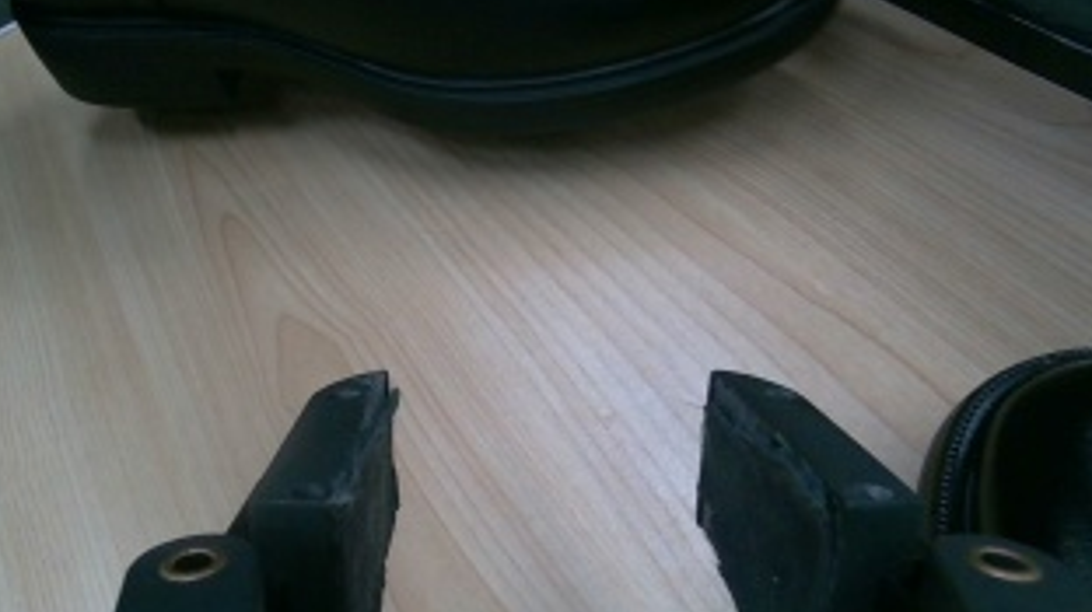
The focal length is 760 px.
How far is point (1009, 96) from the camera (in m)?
0.222
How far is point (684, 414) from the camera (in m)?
0.194
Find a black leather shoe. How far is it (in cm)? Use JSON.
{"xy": [523, 50], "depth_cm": 22.5}
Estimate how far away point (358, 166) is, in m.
0.271
